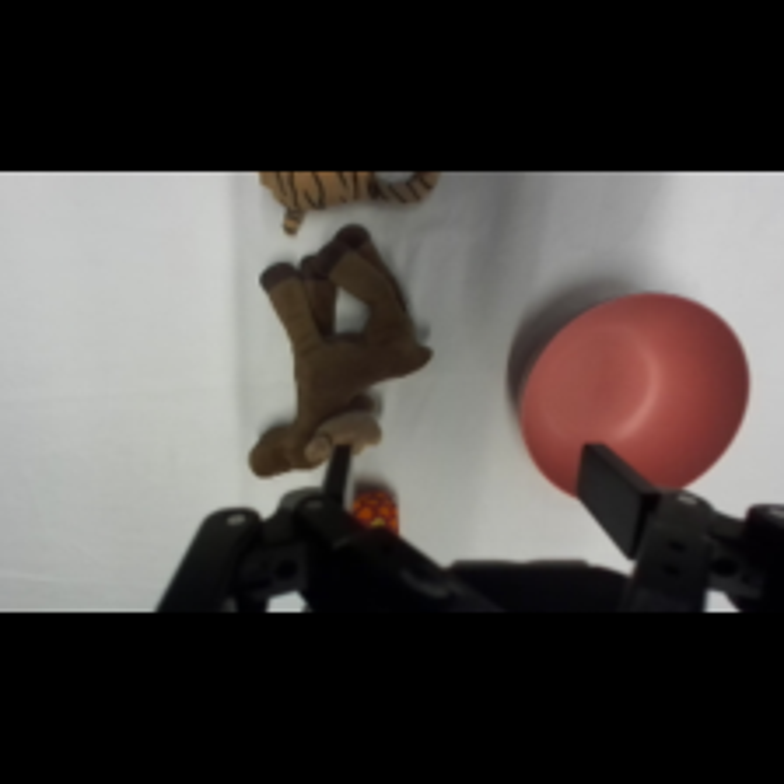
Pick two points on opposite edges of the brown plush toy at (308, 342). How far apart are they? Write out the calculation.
Actual size ≈ 15.9 cm
Edges: (274, 270), (358, 447)
Size in the image = √((358 - 274)² + (447 - 270)²) = 196 px
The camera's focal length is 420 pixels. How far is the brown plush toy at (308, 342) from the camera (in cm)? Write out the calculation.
Depth = focal length × actual size / size in the image = 420 × 15.9 / 196 = 34.1 cm
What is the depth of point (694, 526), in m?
0.101
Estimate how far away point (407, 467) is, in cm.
41.8
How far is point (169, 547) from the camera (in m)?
0.450
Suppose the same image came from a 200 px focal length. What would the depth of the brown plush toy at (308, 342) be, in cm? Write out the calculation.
Depth = focal length × actual size / size in the image = 200 × 15.9 / 196 = 16.2 cm
